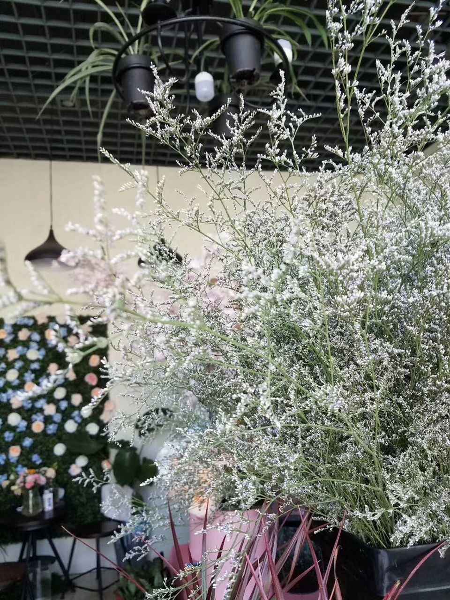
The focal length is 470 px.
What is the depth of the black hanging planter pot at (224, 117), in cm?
199.9
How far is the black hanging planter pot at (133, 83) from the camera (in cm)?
171.6
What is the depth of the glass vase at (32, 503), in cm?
355.9
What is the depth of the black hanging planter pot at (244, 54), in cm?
161.1
